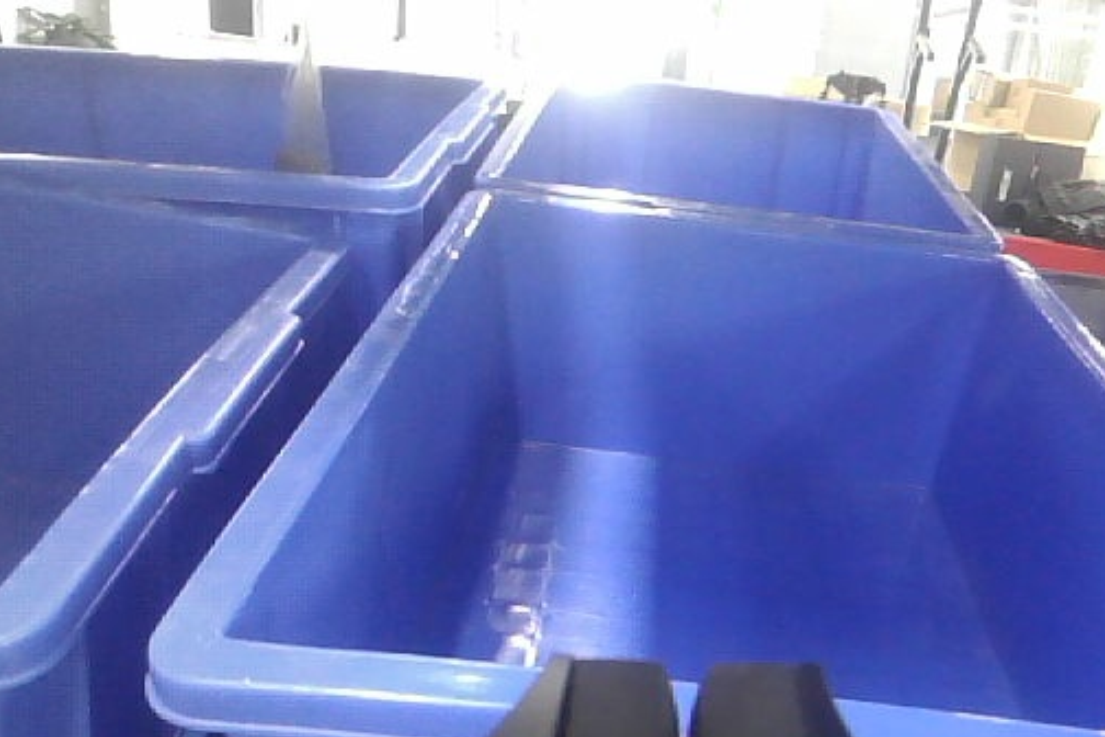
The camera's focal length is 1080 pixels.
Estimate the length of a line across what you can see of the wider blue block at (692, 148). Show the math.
Actual size ≈ 34.6 cm
Opposite edges: (512, 125), (951, 182)
Size in the image = √((951 − 512)² + (182 − 125)²) = 443 px
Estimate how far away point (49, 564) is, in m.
0.303
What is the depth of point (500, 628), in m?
0.565
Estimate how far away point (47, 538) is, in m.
0.313
